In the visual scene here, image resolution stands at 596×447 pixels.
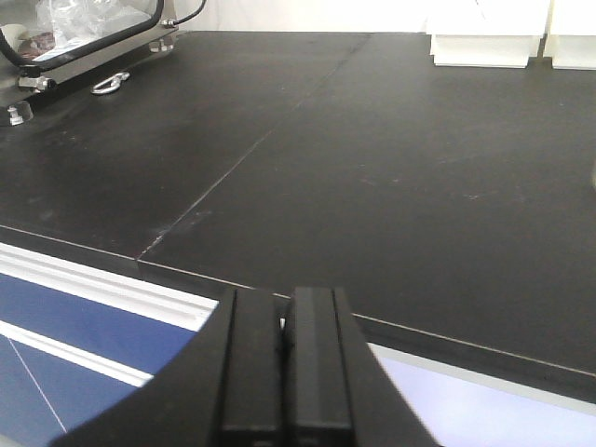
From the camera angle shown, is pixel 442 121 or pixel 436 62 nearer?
pixel 442 121

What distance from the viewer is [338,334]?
93mm

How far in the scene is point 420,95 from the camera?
62.8 centimetres

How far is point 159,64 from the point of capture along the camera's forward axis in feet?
3.03

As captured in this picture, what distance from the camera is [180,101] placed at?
2.356 ft

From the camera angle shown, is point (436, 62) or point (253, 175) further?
point (436, 62)

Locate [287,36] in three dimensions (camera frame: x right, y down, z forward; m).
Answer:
(0.000, -0.363, 1.006)

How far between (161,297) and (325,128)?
0.919 feet

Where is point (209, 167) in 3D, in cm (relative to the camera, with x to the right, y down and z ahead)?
(-8.8, -4.1, 51.9)

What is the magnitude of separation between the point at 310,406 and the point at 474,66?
72.6 centimetres

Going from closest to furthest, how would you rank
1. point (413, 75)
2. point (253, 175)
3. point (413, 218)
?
1. point (413, 218)
2. point (253, 175)
3. point (413, 75)

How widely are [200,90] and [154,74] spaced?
0.16m

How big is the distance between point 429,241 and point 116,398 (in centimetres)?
48.1

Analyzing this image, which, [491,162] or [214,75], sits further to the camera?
[214,75]

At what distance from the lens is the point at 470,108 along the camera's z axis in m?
0.57

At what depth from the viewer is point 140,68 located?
910mm

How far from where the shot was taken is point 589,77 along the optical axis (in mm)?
617

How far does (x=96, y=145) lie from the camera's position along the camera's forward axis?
0.60 metres

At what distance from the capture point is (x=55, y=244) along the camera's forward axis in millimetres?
434

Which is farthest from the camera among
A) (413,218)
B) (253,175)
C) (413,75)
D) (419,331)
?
(413,75)

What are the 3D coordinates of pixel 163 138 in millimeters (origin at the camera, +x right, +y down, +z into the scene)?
(-161, -85, 601)

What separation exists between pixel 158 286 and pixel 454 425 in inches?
9.98

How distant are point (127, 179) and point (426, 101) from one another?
38.7 centimetres
